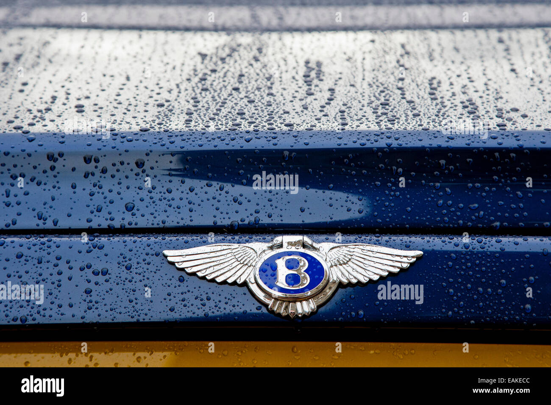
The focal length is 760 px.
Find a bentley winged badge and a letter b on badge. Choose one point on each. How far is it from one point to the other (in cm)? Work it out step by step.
Bentley winged badge: pixel (292, 269), depth ≈ 62.3 cm
Letter b on badge: pixel (292, 272), depth ≈ 62.1 cm
Difference in the image plane ≈ 0.3 cm
Depth difference = 62.3 - 62.1 = 0.2 cm
Total distance = sqrt(difference in the image plane^2 + depth difference^2) = sqrt(0.3^2 + 0.2^2) = 0.4 cm
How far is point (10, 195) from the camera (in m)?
0.671
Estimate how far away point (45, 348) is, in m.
0.626
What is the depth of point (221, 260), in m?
0.637
